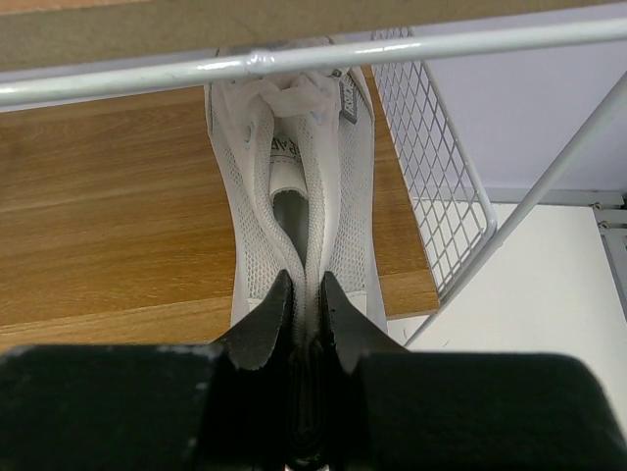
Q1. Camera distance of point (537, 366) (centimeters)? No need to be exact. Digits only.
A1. 3

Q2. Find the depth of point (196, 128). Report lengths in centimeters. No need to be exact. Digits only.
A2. 26

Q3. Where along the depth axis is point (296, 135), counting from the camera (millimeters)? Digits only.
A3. 145

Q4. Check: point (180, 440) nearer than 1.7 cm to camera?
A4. No

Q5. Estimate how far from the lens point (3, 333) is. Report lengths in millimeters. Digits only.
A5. 199

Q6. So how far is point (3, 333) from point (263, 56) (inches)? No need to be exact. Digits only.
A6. 9

